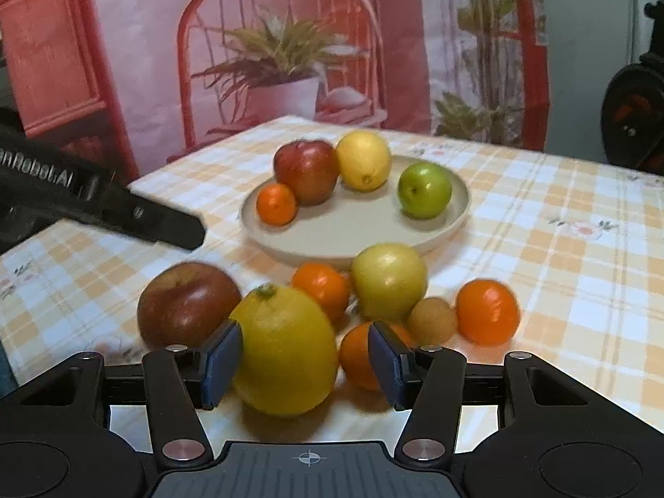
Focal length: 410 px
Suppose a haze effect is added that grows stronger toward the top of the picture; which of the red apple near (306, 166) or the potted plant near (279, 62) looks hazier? the potted plant
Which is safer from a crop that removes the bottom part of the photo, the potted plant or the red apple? the potted plant
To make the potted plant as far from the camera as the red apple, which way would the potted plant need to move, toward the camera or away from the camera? toward the camera
